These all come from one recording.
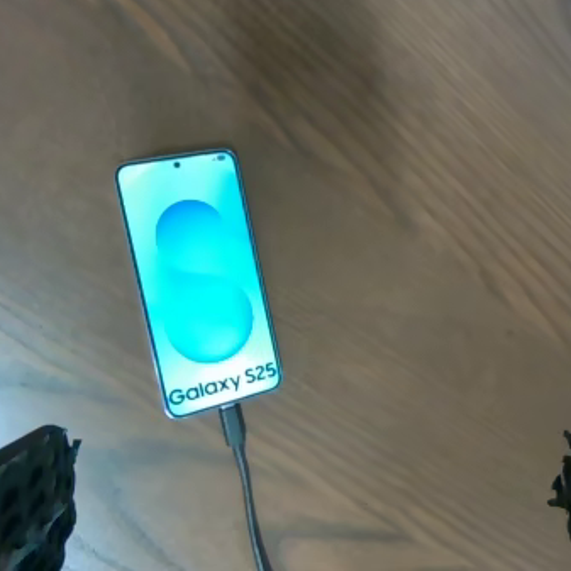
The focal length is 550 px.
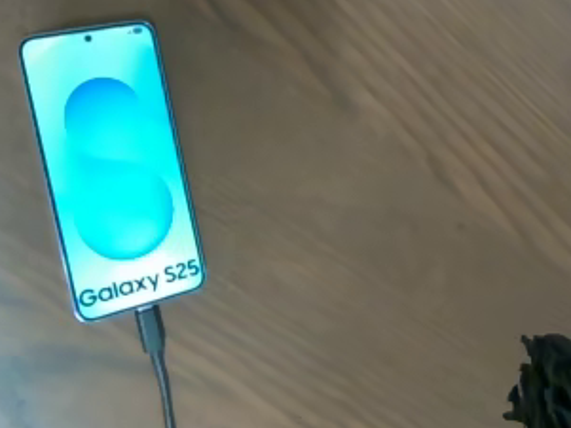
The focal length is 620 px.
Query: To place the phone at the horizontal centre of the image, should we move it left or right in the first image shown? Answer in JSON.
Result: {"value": "right"}
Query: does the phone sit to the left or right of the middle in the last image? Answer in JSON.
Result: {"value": "left"}
